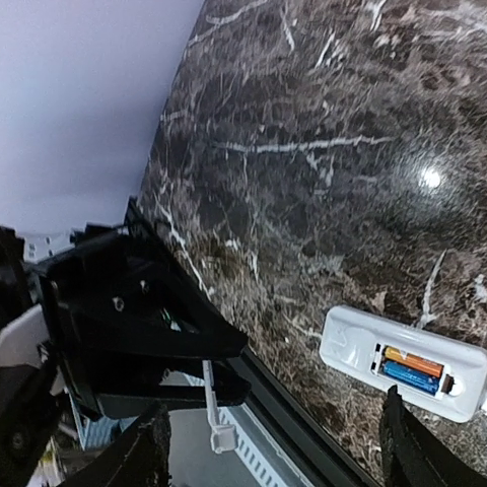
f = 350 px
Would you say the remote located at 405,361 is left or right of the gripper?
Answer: right
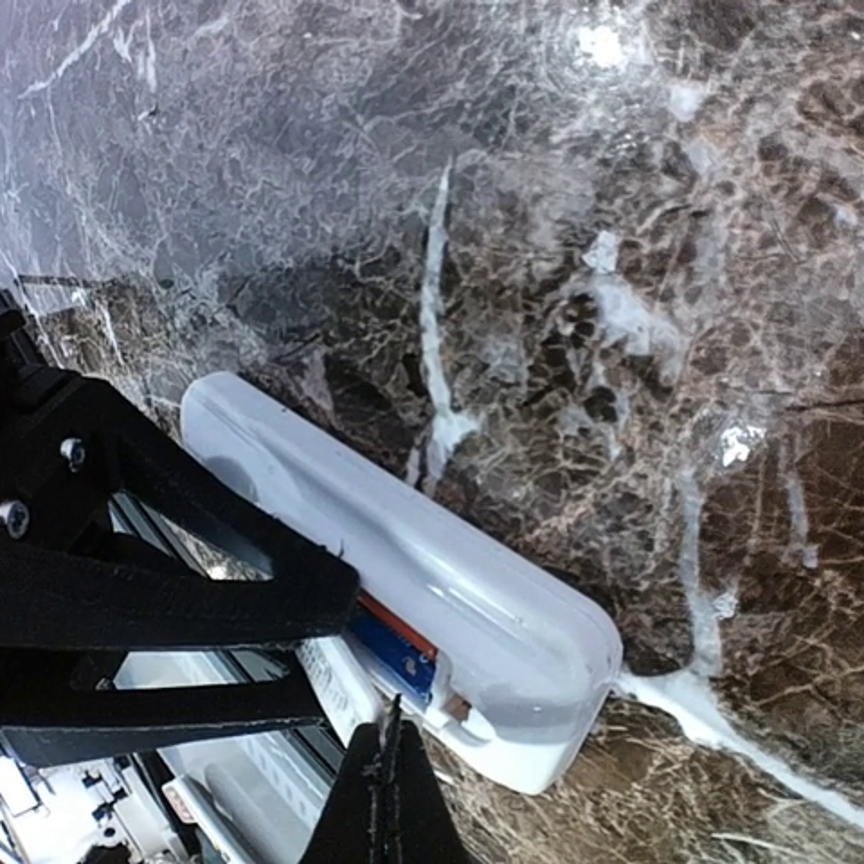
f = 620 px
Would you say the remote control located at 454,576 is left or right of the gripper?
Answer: right
